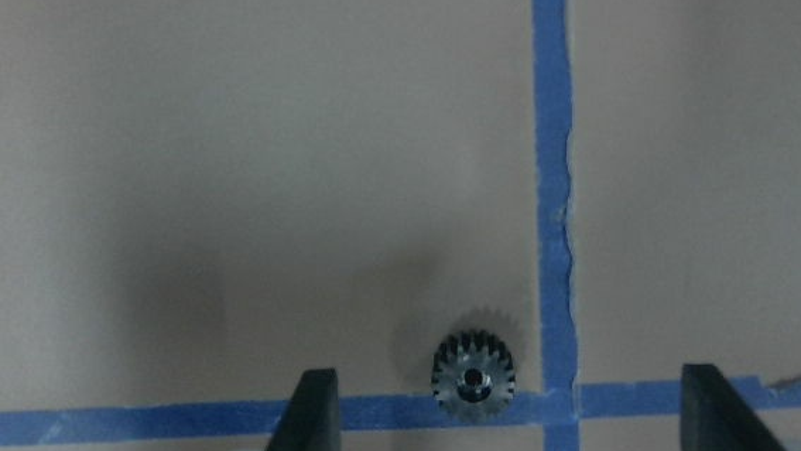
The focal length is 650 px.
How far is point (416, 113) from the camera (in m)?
0.171
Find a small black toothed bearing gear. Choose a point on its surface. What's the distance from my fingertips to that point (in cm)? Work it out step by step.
Where the fingertips would meet: at (506, 389), depth ≈ 16.0 cm
Small black toothed bearing gear: at (472, 381), depth ≈ 17.0 cm
Ahead = object depth − fingertip depth = 17.0 − 16.0 = 1.0 cm
Right of the fingertips ≈ -0.8 cm
Down from the fingertips ≈ 0.2 cm
Total distance = √(ahead² + right² + down²) = √(1.0² + (-0.8)² + 0.2²) = 1.3 cm
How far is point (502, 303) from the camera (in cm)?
17.6
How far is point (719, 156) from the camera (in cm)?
17.2
